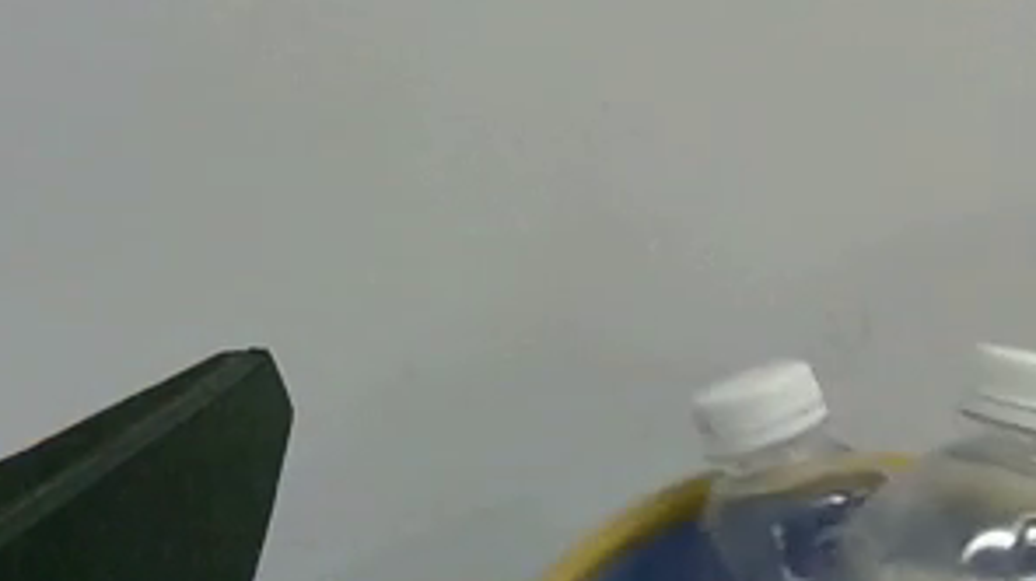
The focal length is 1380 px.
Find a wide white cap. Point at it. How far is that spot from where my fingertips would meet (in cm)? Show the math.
Where the fingertips would meet: at (661, 385), depth ~ 14.9 cm
Wide white cap: at (754, 407), depth ~ 42.5 cm
Forward = object depth - fingertip depth = 42.5 - 14.9 = 27.6 cm
Right of the fingertips ~ 1.6 cm
Down from the fingertips ~ 4.1 cm
Total distance = sqrt(forward**2 + right**2 + down**2) = sqrt(27.6**2 + 1.6**2 + 4.1**2) = 27.9 cm
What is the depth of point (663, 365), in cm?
59.0
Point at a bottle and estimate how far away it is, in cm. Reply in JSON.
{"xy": [792, 484], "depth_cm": 41.3}
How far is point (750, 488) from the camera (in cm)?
41.7
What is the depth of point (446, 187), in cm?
49.1
